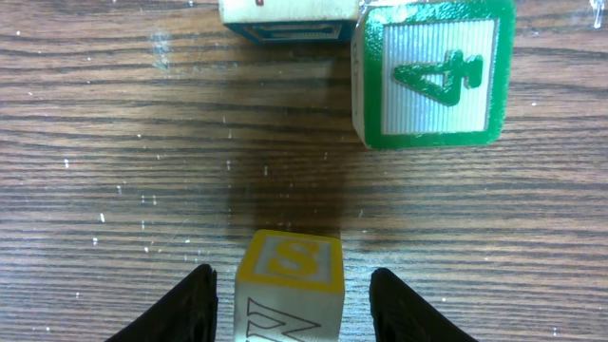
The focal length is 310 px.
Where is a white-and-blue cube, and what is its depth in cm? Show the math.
Position in the image: (289, 14)
Edge pixels: (221, 21), (356, 21)
Size in the image = 356 - 221 = 135 px
Physical size ≈ 2.8 cm
Depth = focal length · physical size / size in the image = 310 · 2.8 / 135 = 6.4 cm
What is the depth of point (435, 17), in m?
0.061
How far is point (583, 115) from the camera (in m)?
0.092
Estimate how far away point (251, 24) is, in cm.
6.6
